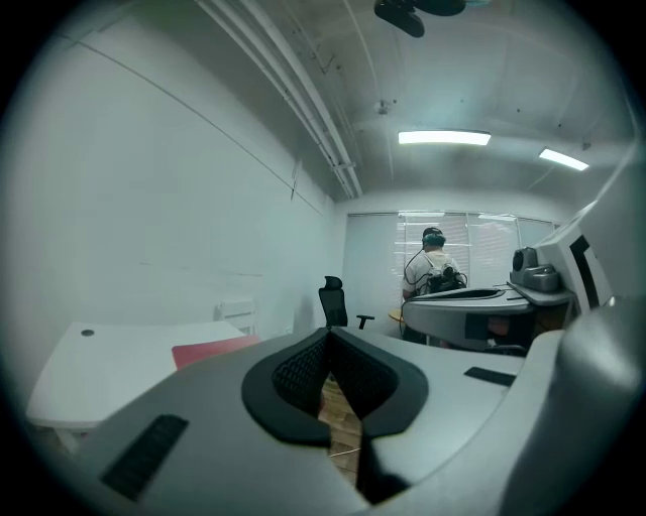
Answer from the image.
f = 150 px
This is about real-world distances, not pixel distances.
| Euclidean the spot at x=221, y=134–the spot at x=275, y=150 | 0.67 metres. |
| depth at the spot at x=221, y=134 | 0.88 metres. |
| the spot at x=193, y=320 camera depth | 0.81 metres. |
